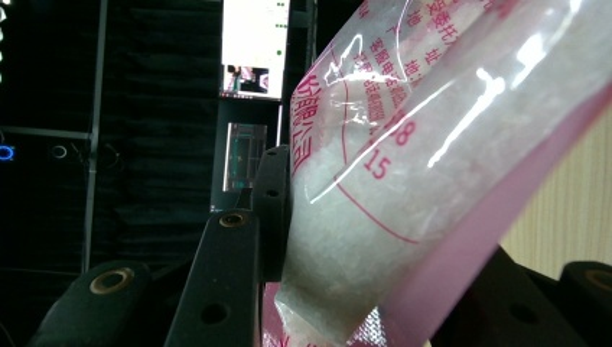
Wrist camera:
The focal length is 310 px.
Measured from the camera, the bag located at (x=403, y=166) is 6.4 cm away.
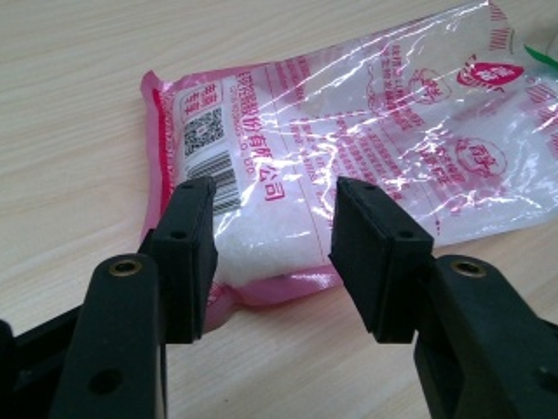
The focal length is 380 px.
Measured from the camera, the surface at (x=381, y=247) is 8.1 cm away.
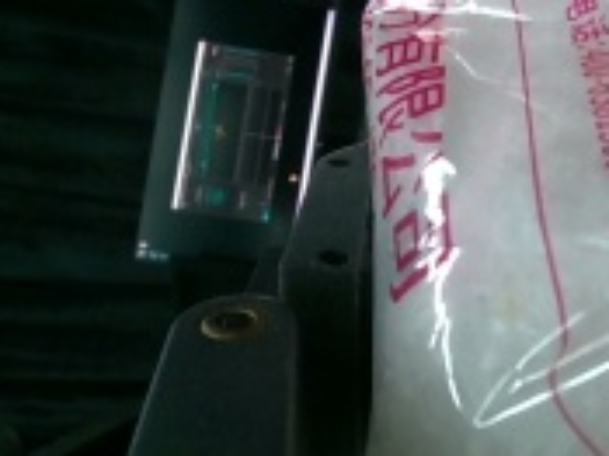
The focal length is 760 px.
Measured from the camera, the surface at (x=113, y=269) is 209.8 cm away.
